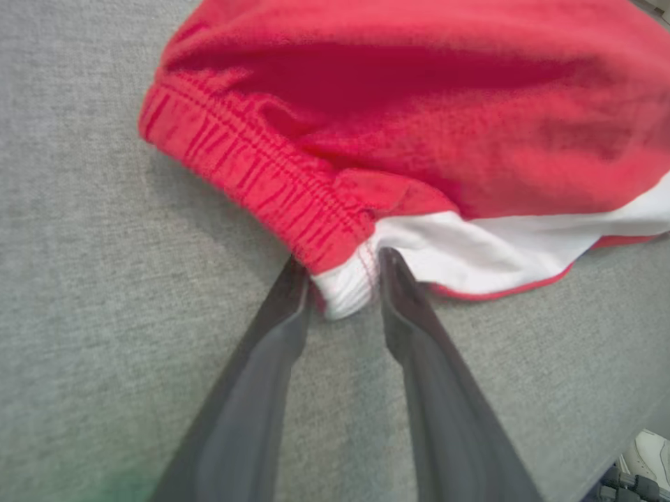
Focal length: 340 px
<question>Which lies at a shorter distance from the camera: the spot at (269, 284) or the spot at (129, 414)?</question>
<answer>Closer: the spot at (129, 414)</answer>
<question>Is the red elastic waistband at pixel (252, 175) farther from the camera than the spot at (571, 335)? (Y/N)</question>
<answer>N</answer>
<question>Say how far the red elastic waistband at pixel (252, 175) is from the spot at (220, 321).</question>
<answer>About 3.9 cm.</answer>
